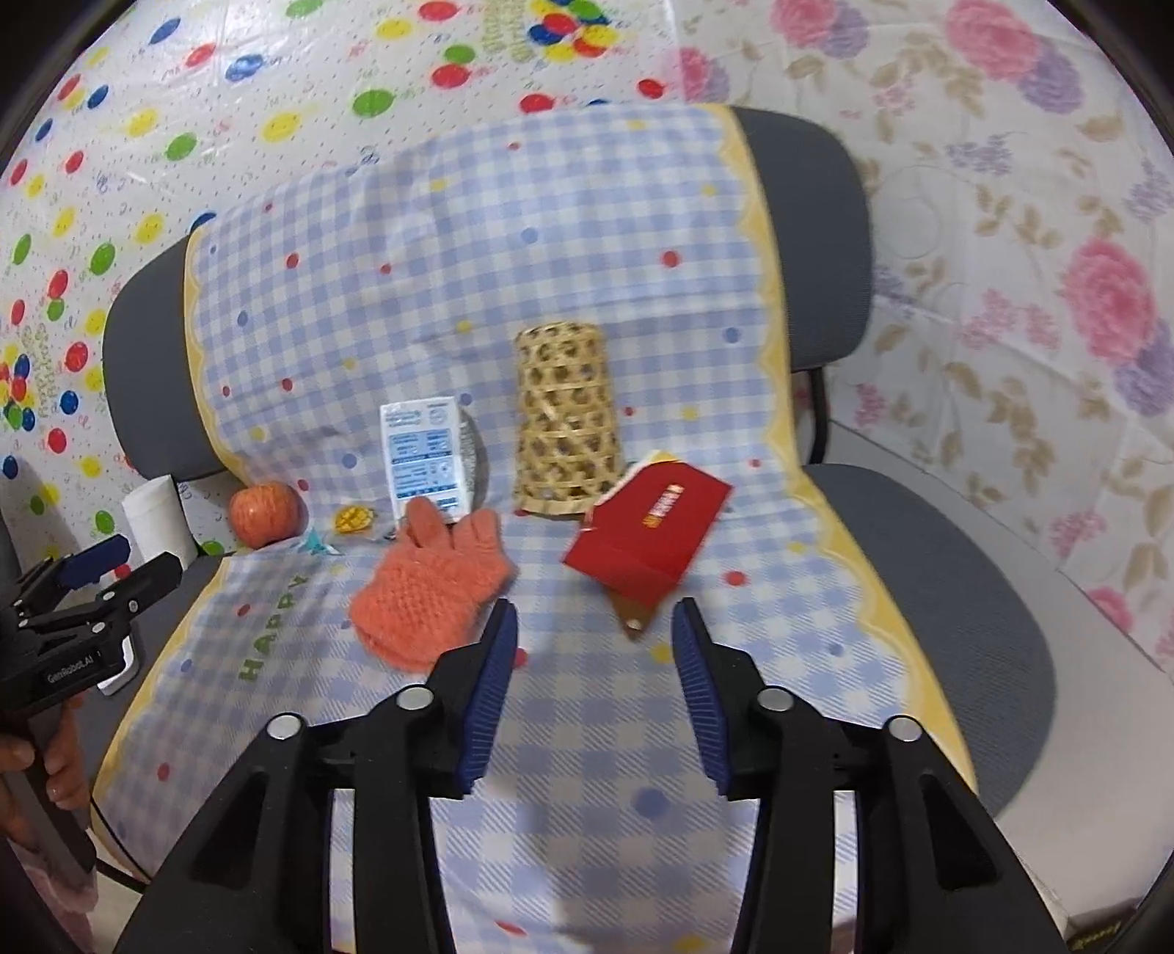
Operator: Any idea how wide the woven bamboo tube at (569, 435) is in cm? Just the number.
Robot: 7.0
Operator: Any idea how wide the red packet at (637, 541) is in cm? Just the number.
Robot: 7.7
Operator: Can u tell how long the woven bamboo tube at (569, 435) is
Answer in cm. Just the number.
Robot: 13.8
